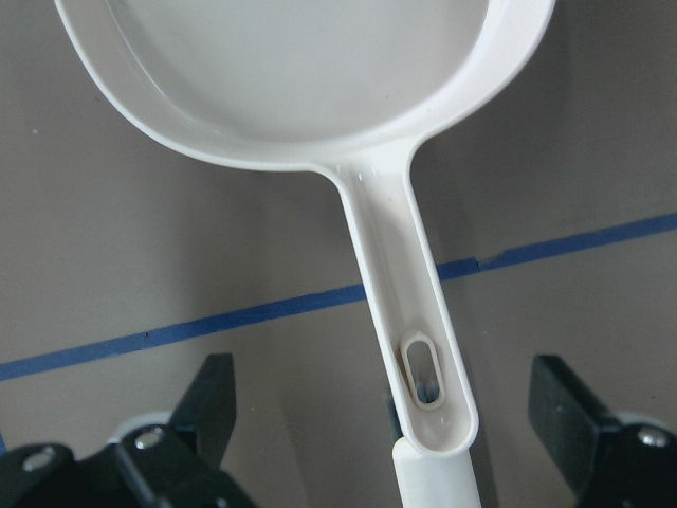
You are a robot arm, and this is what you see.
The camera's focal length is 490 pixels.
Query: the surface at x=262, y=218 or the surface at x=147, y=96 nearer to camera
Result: the surface at x=147, y=96
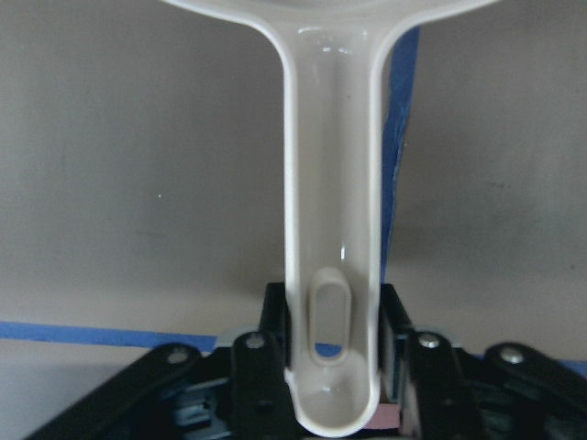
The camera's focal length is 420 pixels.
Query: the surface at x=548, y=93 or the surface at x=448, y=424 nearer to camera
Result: the surface at x=448, y=424
